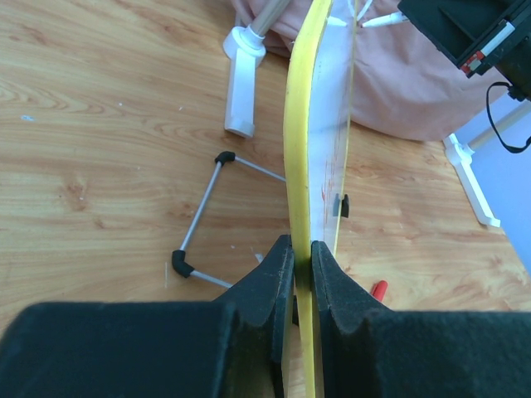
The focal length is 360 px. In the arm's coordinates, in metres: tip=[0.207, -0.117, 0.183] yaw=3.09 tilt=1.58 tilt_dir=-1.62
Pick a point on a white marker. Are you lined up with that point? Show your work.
White marker: pixel (394, 18)
Going straight down, the gripper lands at: (172, 357)
Error right in the picture ≈ 0.080 m
Error up in the picture ≈ 0.275 m
Picture right, in the arm's axes = (cos(yaw), sin(yaw)) = (cos(3.09), sin(3.09)) = (-0.999, 0.052)
Picture up, in the arm's axes = (-sin(yaw), cos(yaw)) = (-0.052, -0.999)
Move = error right * picture right + error up * picture up = 0.080 * (-0.999, 0.052) + 0.275 * (-0.052, -0.999) = (-0.094, -0.271) m
Goal = tip + move = (0.207, -0.117) + (-0.094, -0.271) = (0.113, -0.388) m
Length of the move = sqrt((-0.094)^2 + (-0.271)^2) = 0.287 m
Lined up (within 0.02 m)? 0.287 >= 0.02, so no
